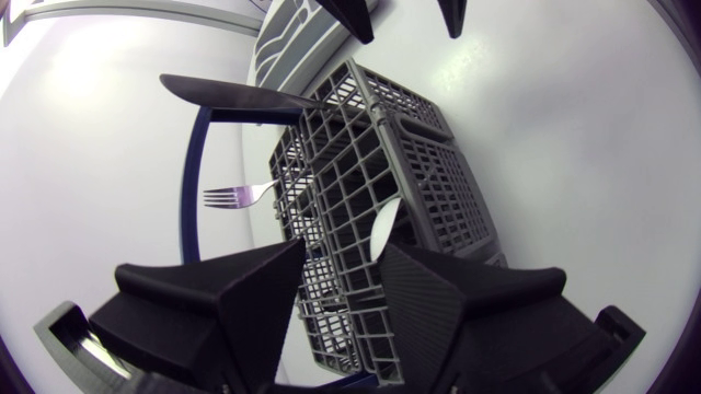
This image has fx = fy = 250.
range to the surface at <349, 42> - 35 cm
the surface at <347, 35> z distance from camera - 35 cm
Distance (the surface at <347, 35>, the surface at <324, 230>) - 32 cm
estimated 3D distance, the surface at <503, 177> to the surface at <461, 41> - 15 cm
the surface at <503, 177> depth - 18 cm
